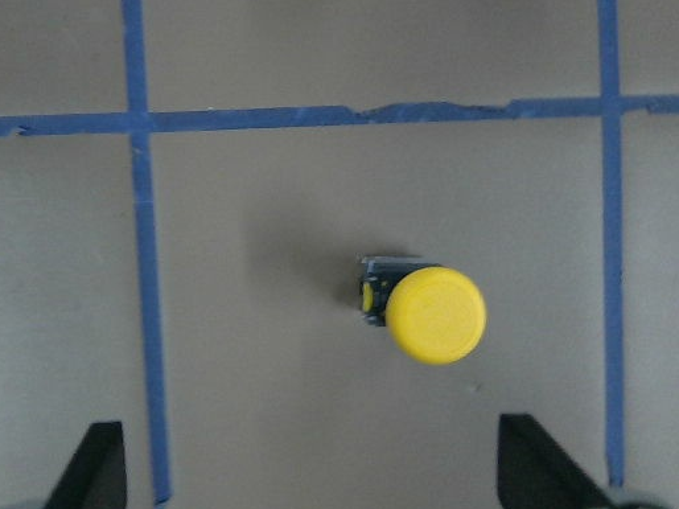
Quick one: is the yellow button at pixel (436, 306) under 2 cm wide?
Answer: No
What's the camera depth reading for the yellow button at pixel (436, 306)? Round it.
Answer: 24 cm
